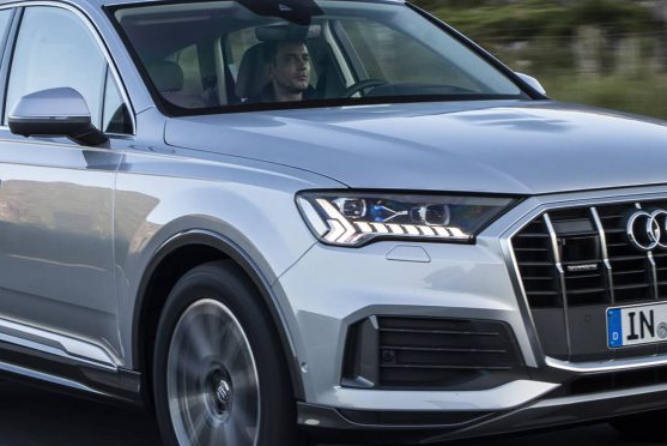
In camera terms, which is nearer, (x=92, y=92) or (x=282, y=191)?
(x=282, y=191)

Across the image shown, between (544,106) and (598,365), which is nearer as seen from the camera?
(598,365)

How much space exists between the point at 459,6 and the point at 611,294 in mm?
28652

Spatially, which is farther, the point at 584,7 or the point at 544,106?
the point at 584,7

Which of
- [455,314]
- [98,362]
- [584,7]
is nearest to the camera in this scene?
[455,314]

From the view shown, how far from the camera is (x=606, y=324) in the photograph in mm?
4433

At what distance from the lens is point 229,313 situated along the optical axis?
4783mm

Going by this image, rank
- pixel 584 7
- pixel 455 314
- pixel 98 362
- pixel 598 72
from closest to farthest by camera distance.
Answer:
1. pixel 455 314
2. pixel 98 362
3. pixel 598 72
4. pixel 584 7

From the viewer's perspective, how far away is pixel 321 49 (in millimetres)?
5979

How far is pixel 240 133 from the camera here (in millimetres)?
4997

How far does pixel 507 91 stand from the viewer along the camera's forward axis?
6.14m

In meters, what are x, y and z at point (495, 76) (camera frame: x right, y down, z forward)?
(0.62, -0.56, 6.32)

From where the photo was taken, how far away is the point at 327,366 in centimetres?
442

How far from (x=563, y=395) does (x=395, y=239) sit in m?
0.61

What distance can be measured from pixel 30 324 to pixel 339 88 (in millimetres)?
1372

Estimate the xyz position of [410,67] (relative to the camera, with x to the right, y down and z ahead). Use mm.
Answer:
(287, -580, 6140)

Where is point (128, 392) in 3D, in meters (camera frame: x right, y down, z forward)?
(-0.66, 0.54, 5.29)

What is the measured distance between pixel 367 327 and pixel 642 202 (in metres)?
0.85

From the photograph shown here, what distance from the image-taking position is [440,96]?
231 inches

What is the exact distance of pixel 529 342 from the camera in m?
4.36

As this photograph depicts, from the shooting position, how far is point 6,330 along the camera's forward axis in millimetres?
5982

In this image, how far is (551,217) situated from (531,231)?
0.24 feet

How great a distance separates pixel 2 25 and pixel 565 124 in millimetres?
2471
